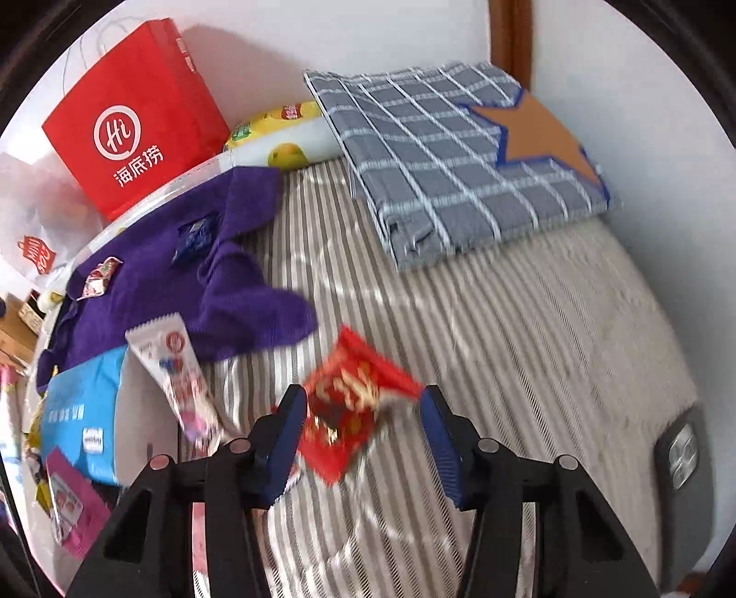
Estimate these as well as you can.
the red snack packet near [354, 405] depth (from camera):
11.8 cm
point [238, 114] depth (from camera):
32.3 cm
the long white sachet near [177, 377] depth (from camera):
12.2 cm
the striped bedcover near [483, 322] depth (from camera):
15.5 cm
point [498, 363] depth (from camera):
14.1 cm
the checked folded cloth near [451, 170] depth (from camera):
19.0 cm
